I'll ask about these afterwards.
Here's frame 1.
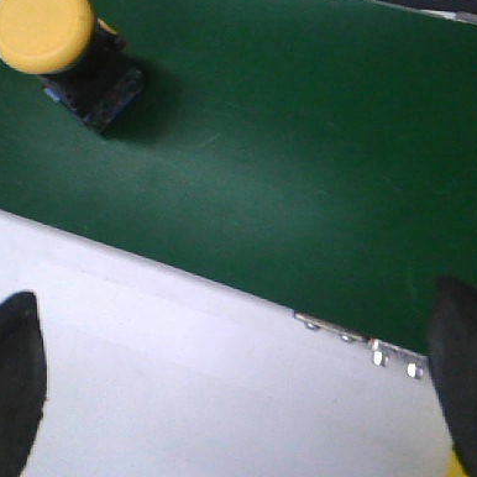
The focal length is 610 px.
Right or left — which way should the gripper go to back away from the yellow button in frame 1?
right
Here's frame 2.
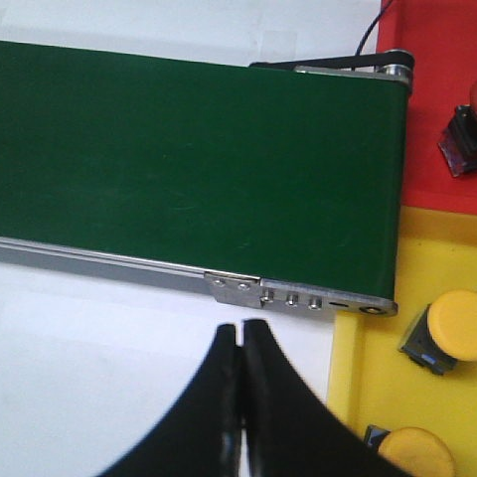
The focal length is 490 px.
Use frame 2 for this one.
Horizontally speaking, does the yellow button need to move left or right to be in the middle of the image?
left
